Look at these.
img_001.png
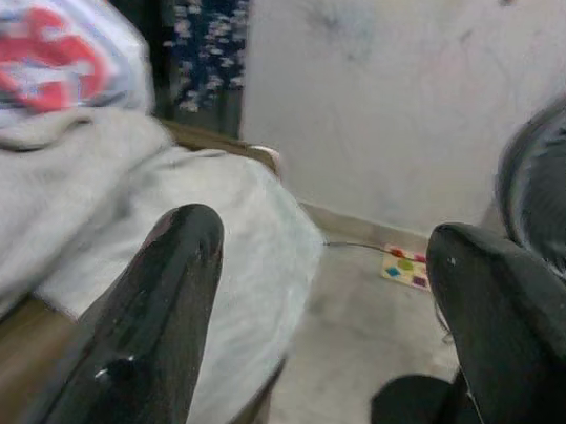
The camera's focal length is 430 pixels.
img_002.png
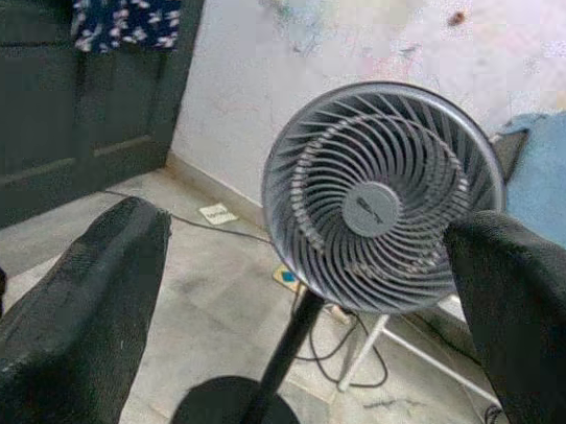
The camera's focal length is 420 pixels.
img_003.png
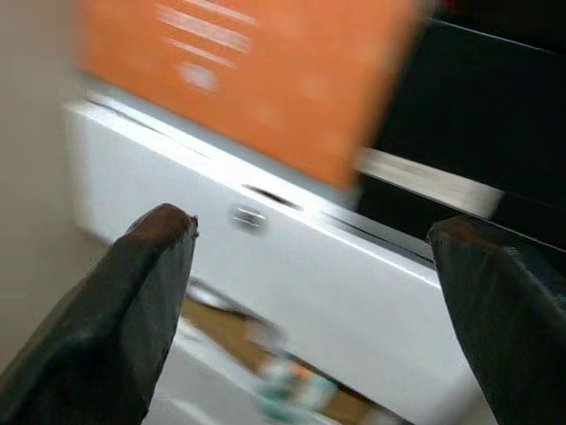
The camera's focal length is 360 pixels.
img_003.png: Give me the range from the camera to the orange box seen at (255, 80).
9.4 inches or so.
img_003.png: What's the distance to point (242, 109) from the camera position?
Maybe 10.0 inches.
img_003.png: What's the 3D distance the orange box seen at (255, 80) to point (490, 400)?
~8.5 inches
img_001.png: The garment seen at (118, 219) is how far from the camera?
8.6 inches, roughly.
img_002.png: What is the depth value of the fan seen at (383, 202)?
17.9 inches, roughly.
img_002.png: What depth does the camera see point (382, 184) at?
It's roughly 18.0 inches from the lens.
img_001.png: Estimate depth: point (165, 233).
It's about 3.3 inches away.
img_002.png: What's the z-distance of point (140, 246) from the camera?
Point (140, 246) sits about 3.1 inches away.
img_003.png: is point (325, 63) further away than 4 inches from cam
yes
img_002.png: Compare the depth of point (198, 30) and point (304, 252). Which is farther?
Point (198, 30), I'd say.
